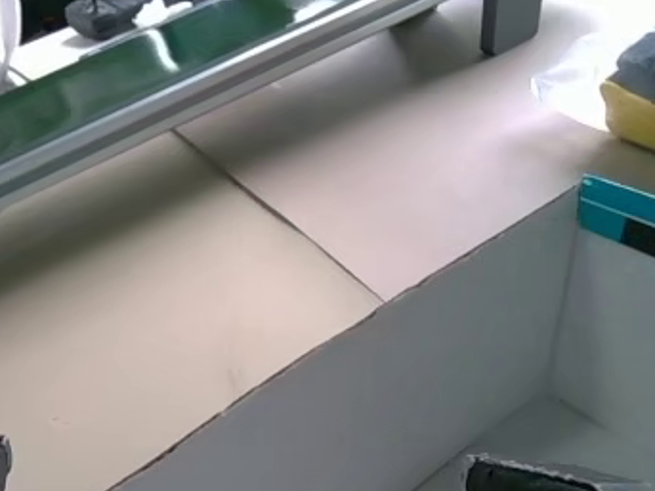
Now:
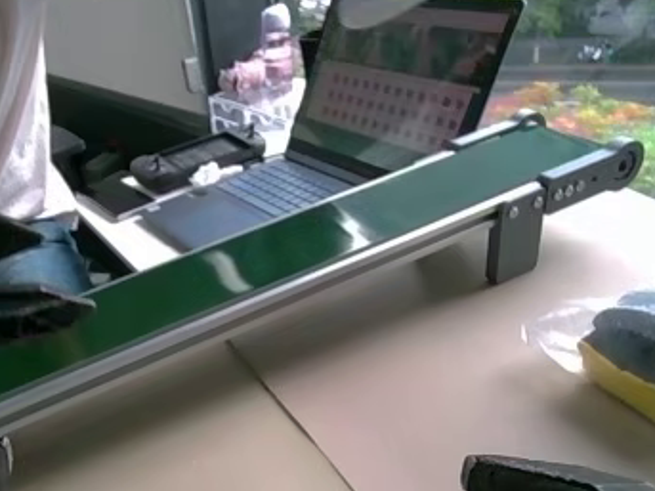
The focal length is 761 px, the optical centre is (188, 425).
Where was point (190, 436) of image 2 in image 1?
[155, 244]
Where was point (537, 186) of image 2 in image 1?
out of view
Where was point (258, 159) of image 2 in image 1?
out of view
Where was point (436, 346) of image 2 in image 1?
[430, 123]
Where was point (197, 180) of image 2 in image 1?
[141, 19]
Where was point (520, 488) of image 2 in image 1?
on the gripper
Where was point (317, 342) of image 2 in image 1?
[293, 135]
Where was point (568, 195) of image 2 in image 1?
out of view
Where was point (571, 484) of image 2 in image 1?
on the gripper
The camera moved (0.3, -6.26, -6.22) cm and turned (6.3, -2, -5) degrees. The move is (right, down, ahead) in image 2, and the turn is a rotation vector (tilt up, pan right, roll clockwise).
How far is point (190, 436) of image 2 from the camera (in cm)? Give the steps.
Match in image 1: (155, 244)
Lens distortion: small
With the camera's turn undone = (155, 244) rotated by (-6.3, 2, 5) degrees = (194, 329)
Disparity in y = 329 - 436 = -107 px
Pixels from centre = 329 - 425 = -96 px
Depth = (focal length * move down - pixels from centre * move ahead) / disparity = (761 * (-6.26) - (-96) * (-6.22)) / (-107) = (-4763.86 - 597.12) / (-107) = -5360.98 / (-107) = 50.1 cm
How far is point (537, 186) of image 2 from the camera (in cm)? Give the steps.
Match in image 1: out of view, so can't triangulate
Estimated depth: about 54.8 cm
